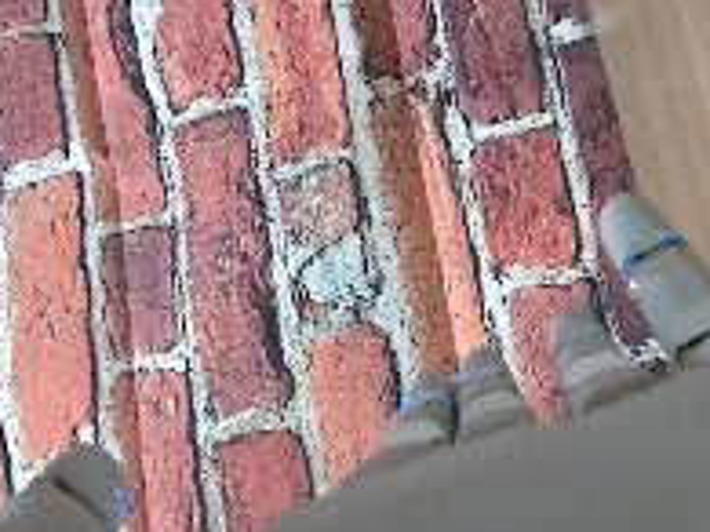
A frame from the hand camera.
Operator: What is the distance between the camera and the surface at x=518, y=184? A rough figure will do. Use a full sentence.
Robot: The camera sees the surface at x=518, y=184 at a depth of 21 in.
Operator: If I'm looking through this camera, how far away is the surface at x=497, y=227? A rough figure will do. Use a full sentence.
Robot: Measured from the camera, the surface at x=497, y=227 is 21 in away.
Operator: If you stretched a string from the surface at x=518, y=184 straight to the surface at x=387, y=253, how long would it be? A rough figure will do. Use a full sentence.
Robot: The real-world distance between the surface at x=518, y=184 and the surface at x=387, y=253 is approximately 4 in.
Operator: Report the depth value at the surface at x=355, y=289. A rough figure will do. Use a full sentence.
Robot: The surface at x=355, y=289 lies at roughly 21 in from the camera.
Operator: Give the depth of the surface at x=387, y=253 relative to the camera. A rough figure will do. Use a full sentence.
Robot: The picture puts the surface at x=387, y=253 at a depth of 21 in.
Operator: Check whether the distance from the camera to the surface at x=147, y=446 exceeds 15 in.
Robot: yes
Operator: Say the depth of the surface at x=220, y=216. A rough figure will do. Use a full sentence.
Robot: Seen from the camera, the surface at x=220, y=216 lies at a depth of 22 in.
